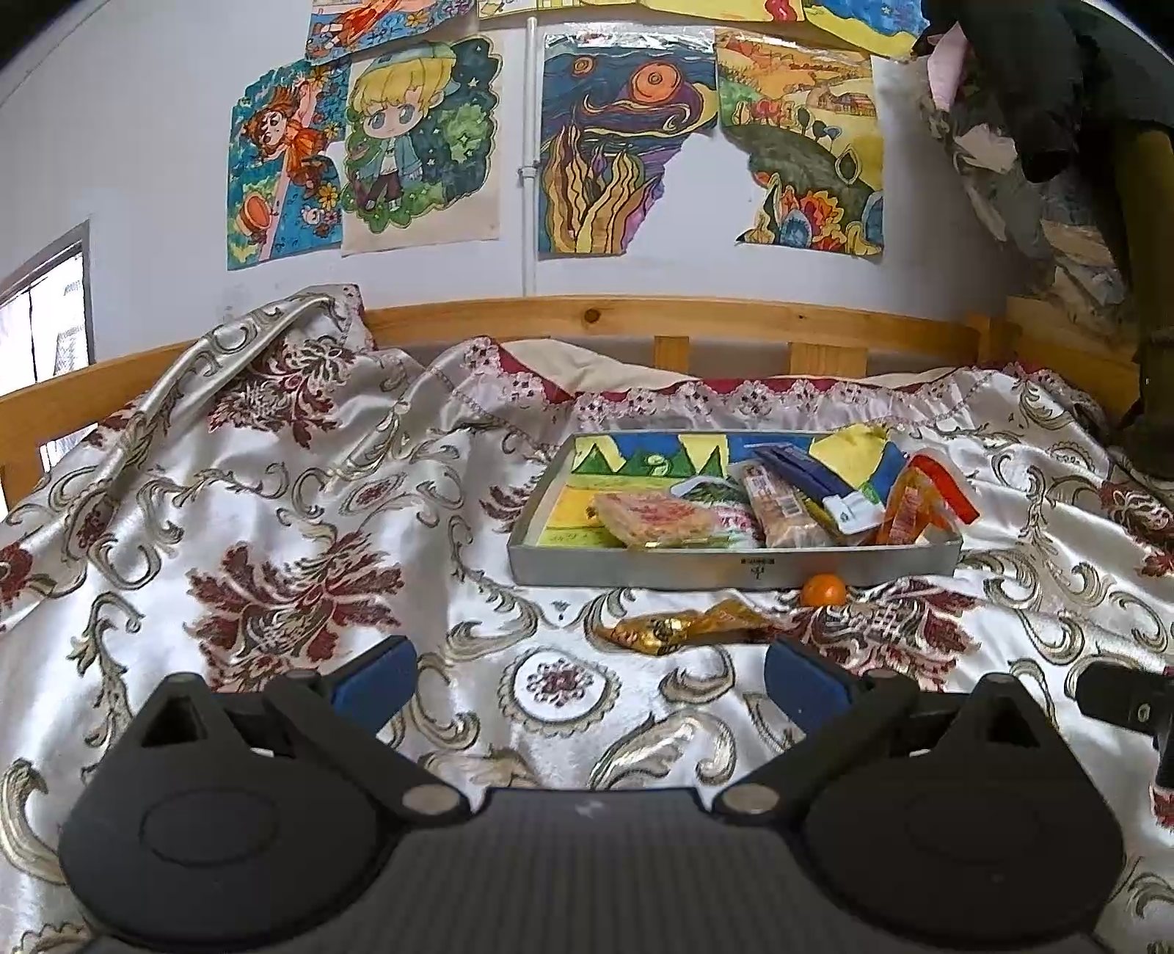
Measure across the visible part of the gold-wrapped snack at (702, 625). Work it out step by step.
Physical size ~ 11.8 cm
Edges: (597, 639), (771, 617)
Size in pixels = sqrt((771 - 597)**2 + (639 - 617)**2) = 175 px
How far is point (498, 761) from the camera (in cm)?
22.6
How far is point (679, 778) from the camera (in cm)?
21.9
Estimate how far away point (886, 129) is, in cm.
60.2
